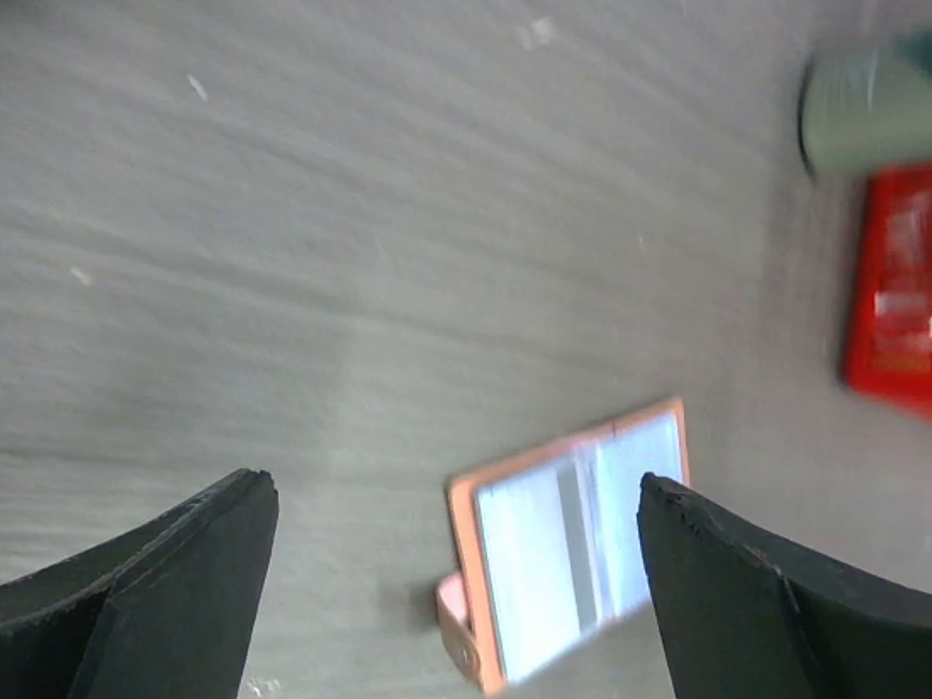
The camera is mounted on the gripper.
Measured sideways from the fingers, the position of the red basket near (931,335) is 31.0 cm right.
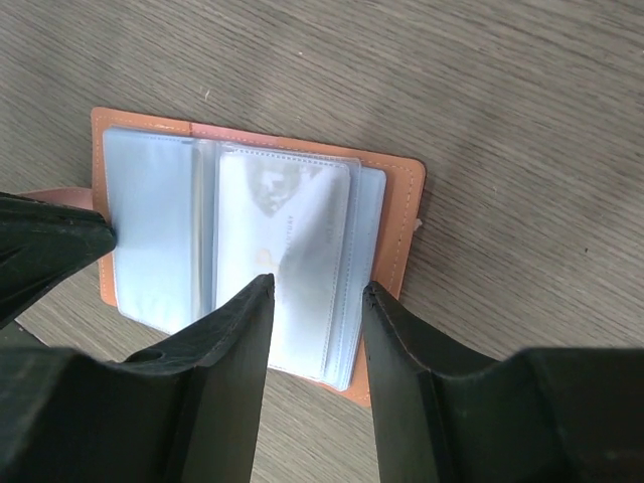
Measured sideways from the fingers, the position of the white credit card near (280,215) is 1.4 cm left.
